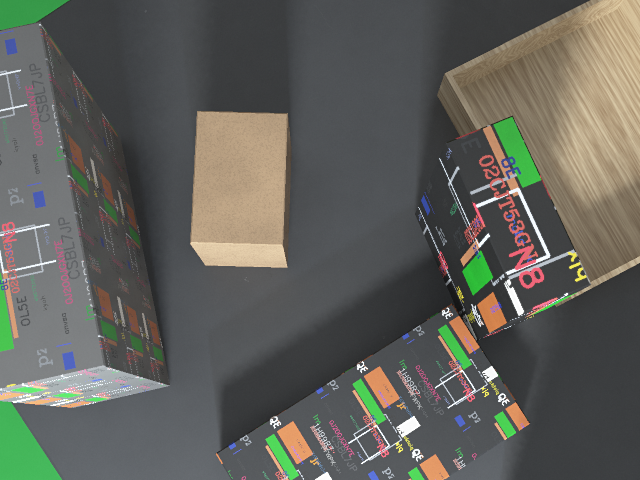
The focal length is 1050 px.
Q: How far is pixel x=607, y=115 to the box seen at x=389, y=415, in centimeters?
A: 25.9 cm
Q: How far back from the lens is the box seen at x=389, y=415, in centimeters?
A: 66.0 cm
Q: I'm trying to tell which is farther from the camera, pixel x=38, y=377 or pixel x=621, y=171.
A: Pixel x=621, y=171
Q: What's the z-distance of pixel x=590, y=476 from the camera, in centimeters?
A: 68.7 cm
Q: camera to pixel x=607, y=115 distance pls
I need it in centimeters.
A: 72.8 cm
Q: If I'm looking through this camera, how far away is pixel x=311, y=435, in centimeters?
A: 65.8 cm
